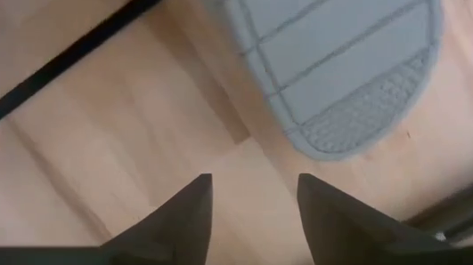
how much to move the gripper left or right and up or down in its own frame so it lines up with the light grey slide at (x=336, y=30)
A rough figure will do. right: 2 in, then up: 2 in
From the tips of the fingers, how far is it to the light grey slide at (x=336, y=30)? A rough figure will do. 3 in
